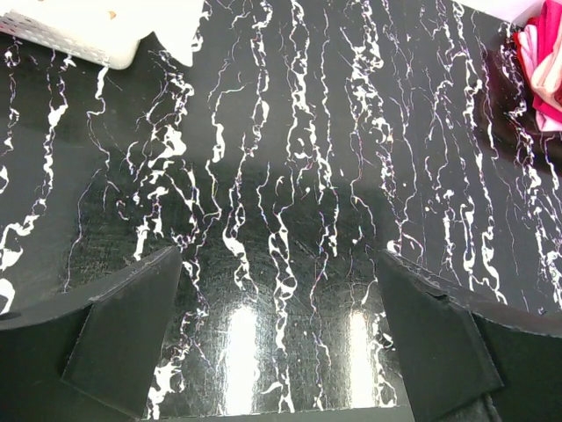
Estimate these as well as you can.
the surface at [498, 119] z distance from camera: 607 mm
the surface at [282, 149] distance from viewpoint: 445 mm
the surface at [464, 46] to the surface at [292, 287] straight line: 568 mm
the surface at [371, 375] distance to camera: 403 mm
